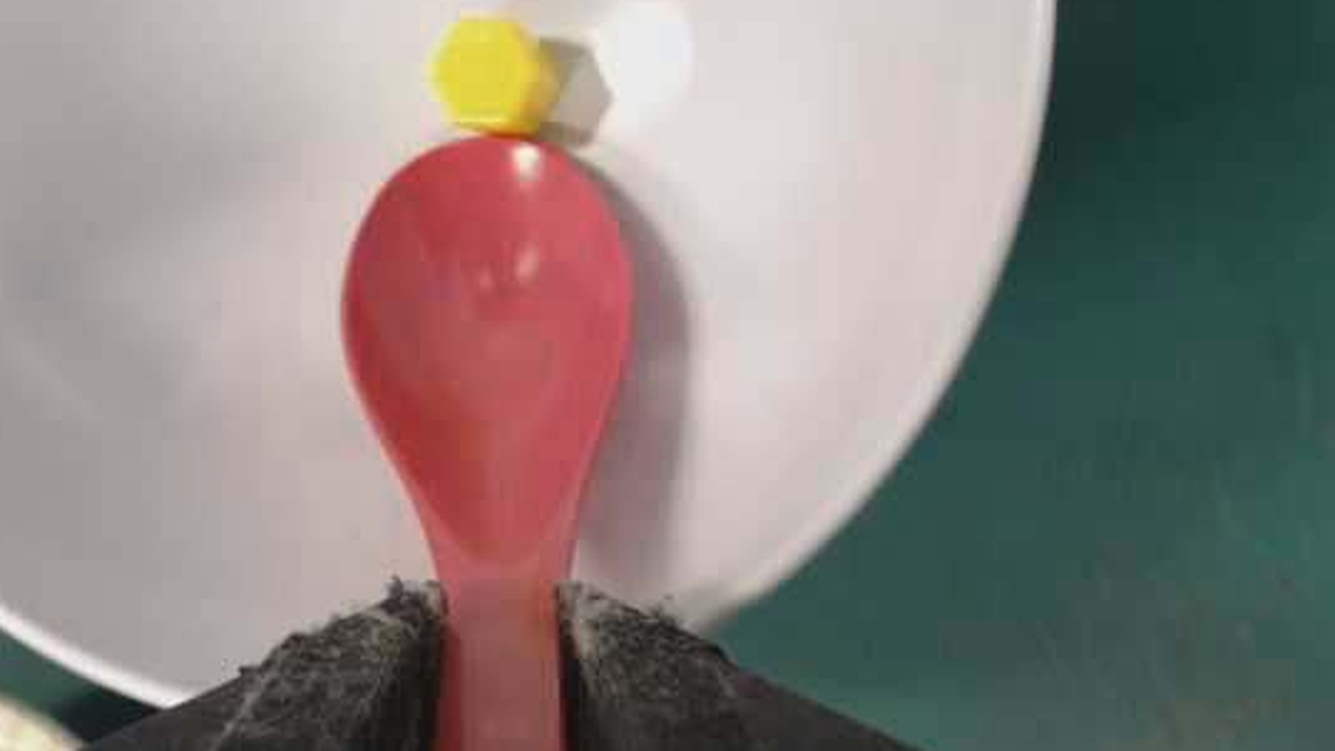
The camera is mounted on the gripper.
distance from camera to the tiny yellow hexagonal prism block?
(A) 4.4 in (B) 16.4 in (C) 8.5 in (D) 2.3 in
C
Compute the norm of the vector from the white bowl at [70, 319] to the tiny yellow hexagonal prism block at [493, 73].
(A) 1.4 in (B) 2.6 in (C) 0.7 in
B
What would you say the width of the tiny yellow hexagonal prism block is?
0.7 in.
